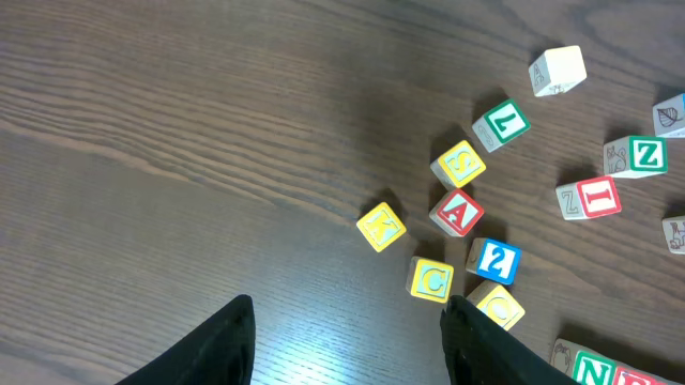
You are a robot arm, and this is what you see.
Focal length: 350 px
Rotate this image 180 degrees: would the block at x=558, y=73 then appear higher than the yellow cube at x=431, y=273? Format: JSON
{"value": "no"}
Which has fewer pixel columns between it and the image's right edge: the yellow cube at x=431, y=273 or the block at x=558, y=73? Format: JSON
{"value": "the block"}
